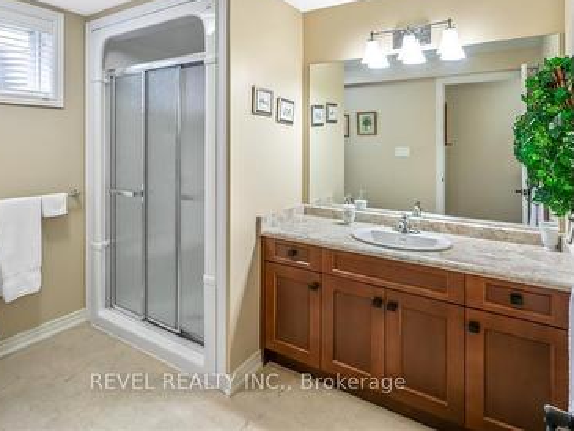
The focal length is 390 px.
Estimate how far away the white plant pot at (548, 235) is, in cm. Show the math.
Edges: (550, 221), (550, 250)
Actual size ≈ 14.5 cm
Size in pixels = 250 − 221 = 29 px
Distance from the camera = focal length × actual size / size in pixels = 390 × 14.5 / 29 = 195.0 cm
